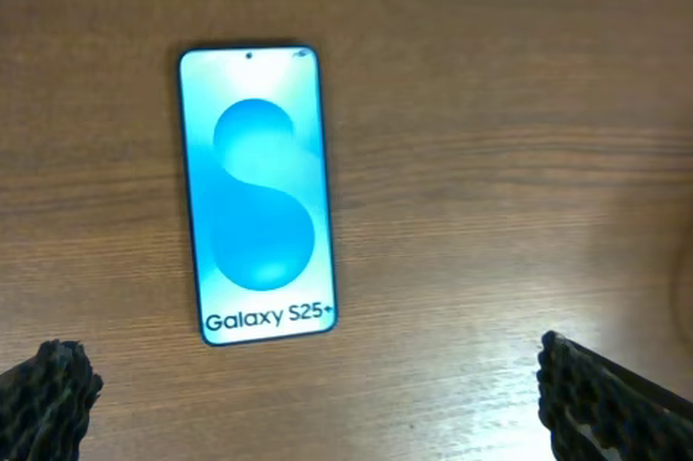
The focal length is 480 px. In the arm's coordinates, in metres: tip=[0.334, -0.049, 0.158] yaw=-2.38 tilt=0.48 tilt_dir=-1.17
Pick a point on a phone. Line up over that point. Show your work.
Phone: at (249, 87)
Spot straight below the gripper: (262, 258)
Offset right in the picture ~ -0.008 m
Offset up in the picture ~ 0.090 m
Picture right, in the arm's axes = (cos(yaw), sin(yaw)) = (cos(-2.38), sin(-2.38)) = (-0.724, -0.690)
Picture up, in the arm's axes = (-sin(yaw), cos(yaw)) = (0.690, -0.724)
Move = offset right * picture right + offset up * picture up = -0.008 * (-0.724, -0.690) + 0.090 * (0.690, -0.724) = (0.068, -0.060) m
Target = tip + move = (0.334, -0.049) + (0.068, -0.060) = (0.402, -0.109) m
Length of the move = sqrt(0.068**2 + (-0.060)**2) = 0.091 m
Already lined up (within 0.02 m)? 0.091 >= 0.02, so no
